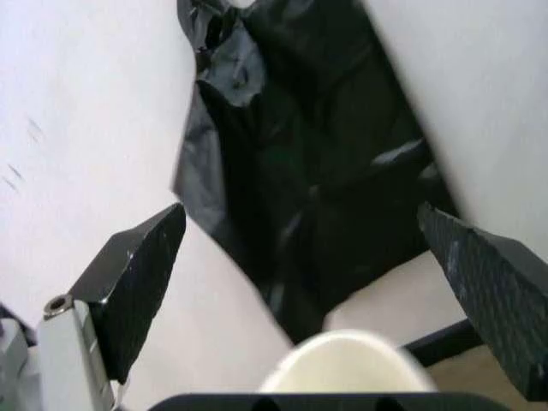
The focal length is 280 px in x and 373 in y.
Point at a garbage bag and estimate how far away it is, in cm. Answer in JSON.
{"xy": [306, 171], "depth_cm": 35.1}
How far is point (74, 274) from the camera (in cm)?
59.5
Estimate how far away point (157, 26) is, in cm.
36.2
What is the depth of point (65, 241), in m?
0.56
